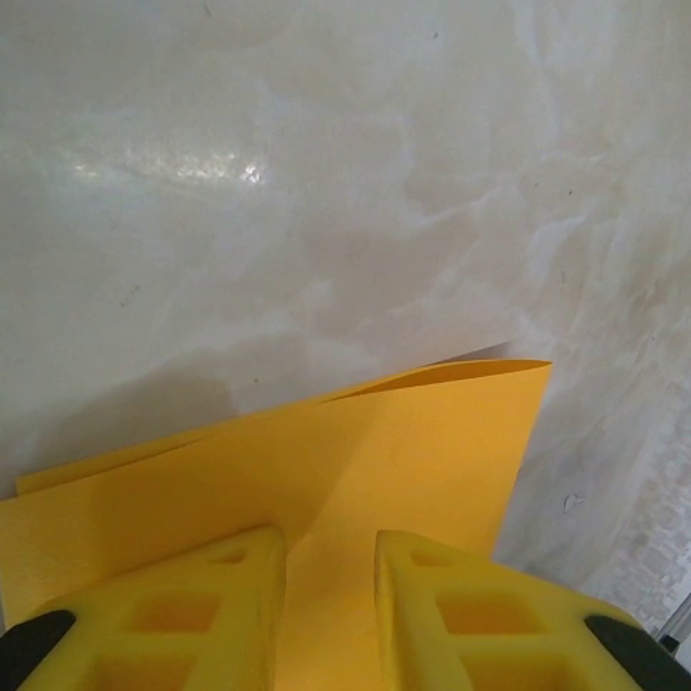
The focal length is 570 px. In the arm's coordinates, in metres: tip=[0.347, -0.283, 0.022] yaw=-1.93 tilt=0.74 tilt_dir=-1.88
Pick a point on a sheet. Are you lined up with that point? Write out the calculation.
Sheet: at (419, 446)
Spot straight below the gripper: (316, 547)
Error right in the image ≈ 0.024 m
Error up in the image ≈ 0.011 m
Image right, in the arm's axes = (cos(yaw), sin(yaw)) = (cos(-1.93), sin(-1.93)) = (-0.352, -0.936)
Image up, in the arm's axes = (-sin(yaw), cos(yaw)) = (0.936, -0.352)
Move = error right × image right + error up × image up = 0.024 × (-0.352, -0.936) + 0.011 × (0.936, -0.352) = (0.002, -0.026) m
New position = tip + move = (0.347, -0.283) + (0.002, -0.026) = (0.349, -0.309) m
Length of the move = √(0.002² + (-0.026)²) = 0.026 m
Lined up (within 0.02 m)? 0.026 ≥ 0.02, so no
